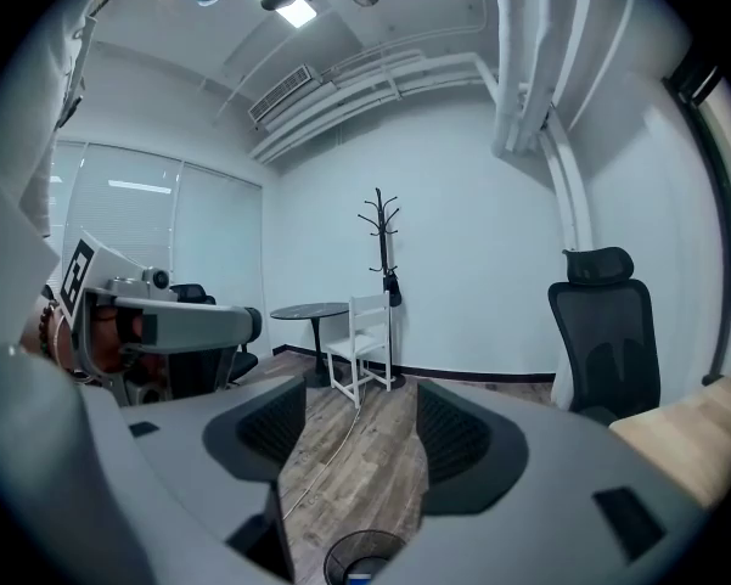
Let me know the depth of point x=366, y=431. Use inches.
around 40.4in
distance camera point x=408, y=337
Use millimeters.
around 1694mm
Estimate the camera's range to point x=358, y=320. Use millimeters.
around 1237mm
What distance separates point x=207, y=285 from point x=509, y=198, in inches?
around 118.9in
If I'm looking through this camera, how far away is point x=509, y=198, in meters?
around 1.189m
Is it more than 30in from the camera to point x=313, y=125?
yes
